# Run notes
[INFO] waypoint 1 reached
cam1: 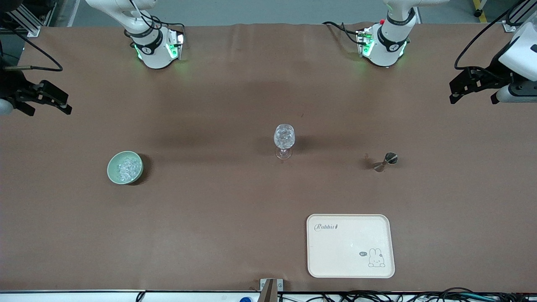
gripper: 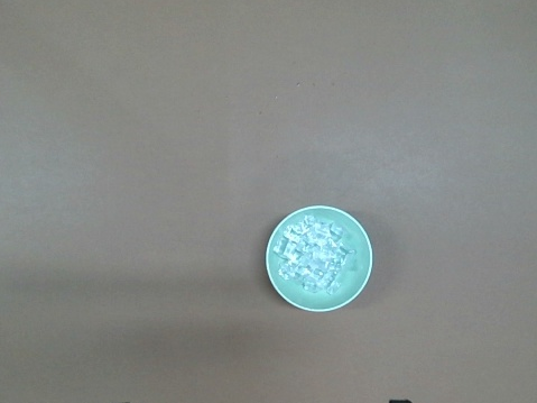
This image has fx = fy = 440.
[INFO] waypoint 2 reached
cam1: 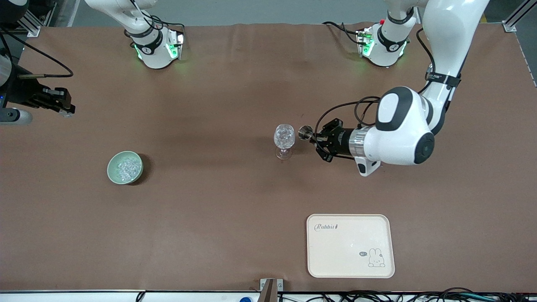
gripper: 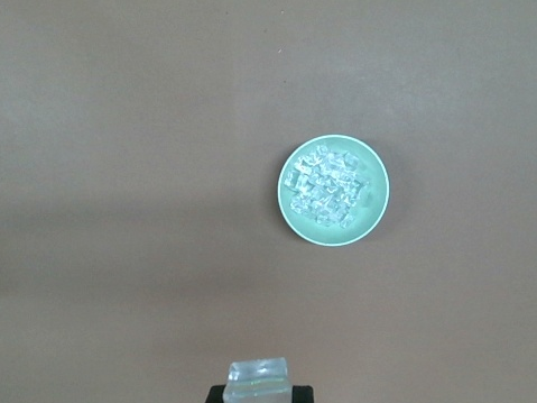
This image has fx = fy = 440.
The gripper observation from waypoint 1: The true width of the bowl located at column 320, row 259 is 13.6 centimeters.
